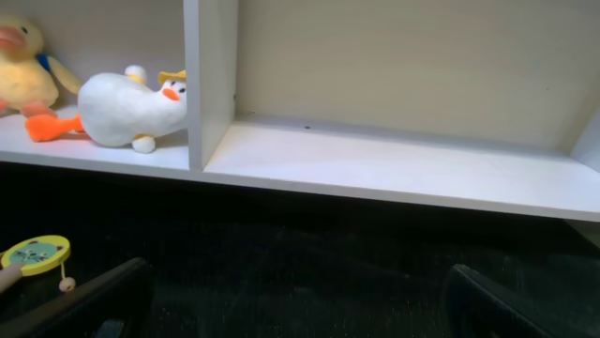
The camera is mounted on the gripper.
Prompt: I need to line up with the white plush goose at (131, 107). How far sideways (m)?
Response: left by 0.169 metres

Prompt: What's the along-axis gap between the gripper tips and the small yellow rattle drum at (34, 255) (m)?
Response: 0.133 metres

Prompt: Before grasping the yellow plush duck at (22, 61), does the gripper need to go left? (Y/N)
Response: Y

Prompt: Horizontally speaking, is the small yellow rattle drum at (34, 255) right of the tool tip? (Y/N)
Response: N

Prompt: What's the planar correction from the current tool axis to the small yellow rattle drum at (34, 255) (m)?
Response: left by 0.246 metres, down by 0.127 metres

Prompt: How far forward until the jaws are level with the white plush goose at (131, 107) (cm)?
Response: 22.0 centimetres

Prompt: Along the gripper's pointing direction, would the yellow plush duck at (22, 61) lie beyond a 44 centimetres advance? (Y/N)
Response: N

